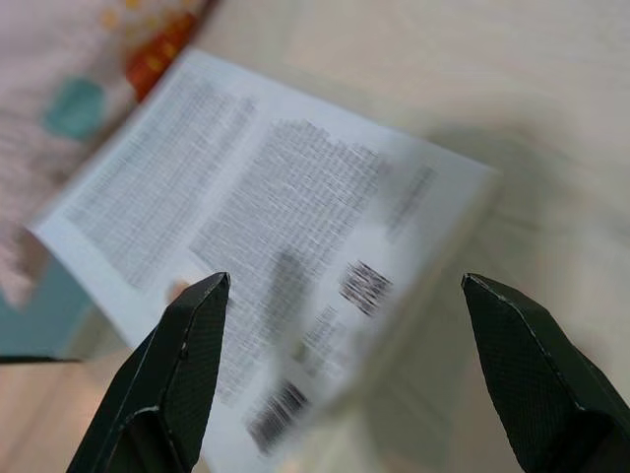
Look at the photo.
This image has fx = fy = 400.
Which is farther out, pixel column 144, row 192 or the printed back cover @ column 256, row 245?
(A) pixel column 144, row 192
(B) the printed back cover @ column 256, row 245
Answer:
A
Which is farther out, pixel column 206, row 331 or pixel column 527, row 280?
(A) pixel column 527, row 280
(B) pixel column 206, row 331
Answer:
A
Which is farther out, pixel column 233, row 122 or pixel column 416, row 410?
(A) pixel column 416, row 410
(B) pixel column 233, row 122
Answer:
B
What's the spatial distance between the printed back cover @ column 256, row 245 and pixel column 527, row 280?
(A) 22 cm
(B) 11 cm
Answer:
B
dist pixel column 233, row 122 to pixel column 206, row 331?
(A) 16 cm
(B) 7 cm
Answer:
A
